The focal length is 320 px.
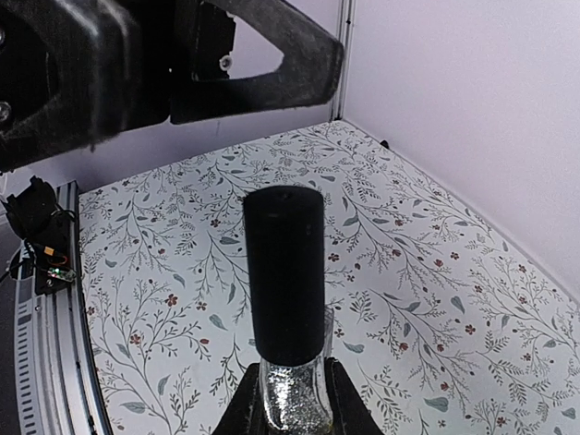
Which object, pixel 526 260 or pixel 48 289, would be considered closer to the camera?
pixel 48 289

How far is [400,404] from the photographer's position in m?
0.309

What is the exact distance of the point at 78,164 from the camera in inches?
23.70

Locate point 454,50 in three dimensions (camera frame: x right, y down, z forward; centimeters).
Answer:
(32.6, -32.9, 50.2)

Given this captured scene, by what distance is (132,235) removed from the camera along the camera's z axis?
498 millimetres

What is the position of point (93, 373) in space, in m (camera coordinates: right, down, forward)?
(-0.251, 0.200, 0.315)

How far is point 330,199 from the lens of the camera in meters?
0.582

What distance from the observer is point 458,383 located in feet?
1.054

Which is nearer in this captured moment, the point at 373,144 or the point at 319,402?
the point at 319,402

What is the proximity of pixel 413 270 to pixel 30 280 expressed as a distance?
640mm

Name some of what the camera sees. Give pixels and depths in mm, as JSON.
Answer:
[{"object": "tall black cap", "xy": [285, 272], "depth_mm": 52}, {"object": "small glitter-filled bottle", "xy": [293, 406], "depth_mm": 68}]

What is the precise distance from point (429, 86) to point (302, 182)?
1.145 ft

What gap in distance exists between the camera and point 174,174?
2.082ft

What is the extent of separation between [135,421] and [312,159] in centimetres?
58.9

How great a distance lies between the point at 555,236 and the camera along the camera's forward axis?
17.12 inches

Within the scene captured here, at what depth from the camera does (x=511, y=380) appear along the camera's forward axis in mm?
313

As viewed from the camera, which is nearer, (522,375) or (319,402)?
(319,402)

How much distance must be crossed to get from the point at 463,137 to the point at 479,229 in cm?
19.1
